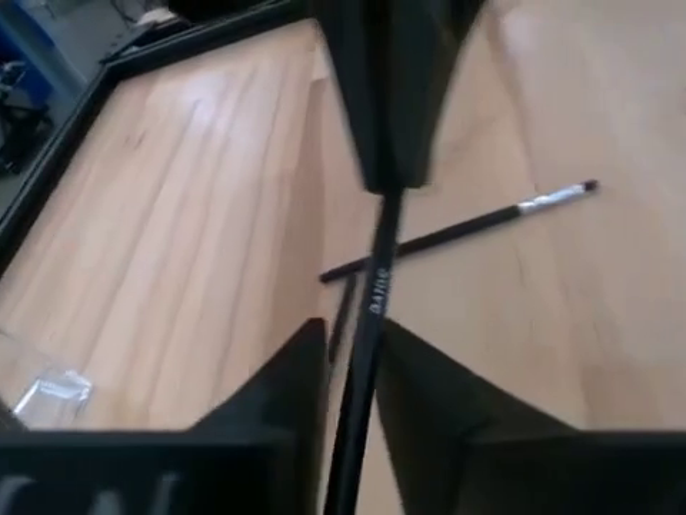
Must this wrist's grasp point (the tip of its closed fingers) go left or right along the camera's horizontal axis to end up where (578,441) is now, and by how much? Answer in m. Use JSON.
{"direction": "right", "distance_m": 0.017}

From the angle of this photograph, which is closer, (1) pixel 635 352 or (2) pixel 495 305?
(1) pixel 635 352

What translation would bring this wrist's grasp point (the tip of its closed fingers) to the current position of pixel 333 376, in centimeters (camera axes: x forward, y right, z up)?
(10.1, -0.7, -3.4)

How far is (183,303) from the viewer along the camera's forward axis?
0.269m

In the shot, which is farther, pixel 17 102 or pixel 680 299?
pixel 17 102

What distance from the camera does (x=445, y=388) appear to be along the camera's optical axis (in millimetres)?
71

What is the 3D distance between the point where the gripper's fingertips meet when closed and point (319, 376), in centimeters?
3.3

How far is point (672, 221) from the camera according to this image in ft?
0.687

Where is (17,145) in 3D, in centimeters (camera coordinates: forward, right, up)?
(237.5, -176.4, 61.0)

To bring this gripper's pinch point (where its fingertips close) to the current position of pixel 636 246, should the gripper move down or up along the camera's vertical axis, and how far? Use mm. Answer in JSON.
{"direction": "up", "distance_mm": 25}

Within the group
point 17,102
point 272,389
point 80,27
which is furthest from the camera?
point 80,27

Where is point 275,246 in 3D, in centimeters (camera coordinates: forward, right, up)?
(27.4, -4.1, 0.6)

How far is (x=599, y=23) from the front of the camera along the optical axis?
0.305 meters

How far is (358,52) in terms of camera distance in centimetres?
11.6

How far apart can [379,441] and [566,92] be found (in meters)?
0.223

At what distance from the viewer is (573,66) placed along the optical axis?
28.8 cm

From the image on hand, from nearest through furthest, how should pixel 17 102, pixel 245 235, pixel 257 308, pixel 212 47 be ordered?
pixel 257 308
pixel 245 235
pixel 212 47
pixel 17 102

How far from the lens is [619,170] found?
23.3 centimetres

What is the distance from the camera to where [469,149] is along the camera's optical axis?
0.273 meters

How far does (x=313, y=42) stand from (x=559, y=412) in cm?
36.0

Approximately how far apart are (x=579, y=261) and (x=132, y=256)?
27.0 centimetres

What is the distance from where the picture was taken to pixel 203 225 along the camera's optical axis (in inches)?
12.07

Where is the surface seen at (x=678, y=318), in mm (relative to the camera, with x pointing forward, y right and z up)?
(185, 127, -23)

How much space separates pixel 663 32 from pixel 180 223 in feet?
1.048

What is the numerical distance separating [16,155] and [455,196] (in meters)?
2.833

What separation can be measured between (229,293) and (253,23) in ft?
1.063

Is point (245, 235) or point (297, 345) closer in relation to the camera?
point (297, 345)
